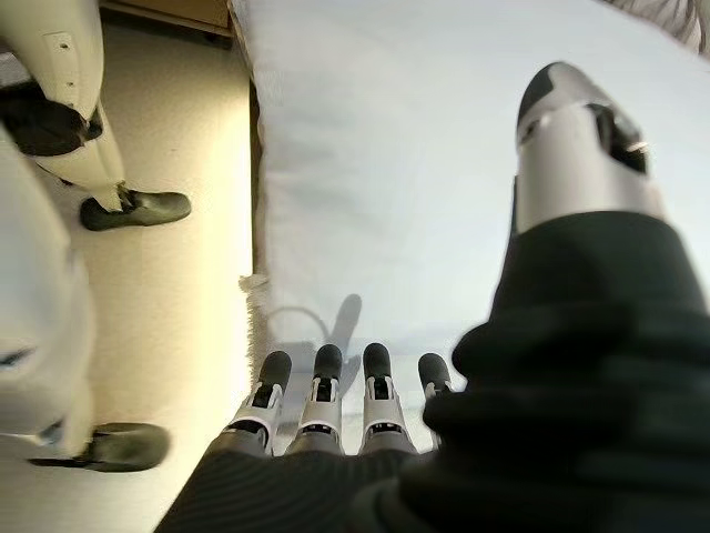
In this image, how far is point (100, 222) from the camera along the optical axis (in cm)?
63.3

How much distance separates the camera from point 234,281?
0.674 meters

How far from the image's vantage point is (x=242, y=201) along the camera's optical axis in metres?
0.749

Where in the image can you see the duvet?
[411,167]

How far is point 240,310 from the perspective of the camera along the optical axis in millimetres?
659

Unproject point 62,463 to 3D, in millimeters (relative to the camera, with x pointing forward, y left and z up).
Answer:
(487, 411, -279)

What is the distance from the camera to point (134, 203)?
63.6 centimetres

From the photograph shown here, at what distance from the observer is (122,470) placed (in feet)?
1.653

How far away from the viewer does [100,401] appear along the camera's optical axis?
1.749ft

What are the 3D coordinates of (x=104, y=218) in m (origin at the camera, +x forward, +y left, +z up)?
(0.633, 0.453, 0.093)

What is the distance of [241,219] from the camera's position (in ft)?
2.401
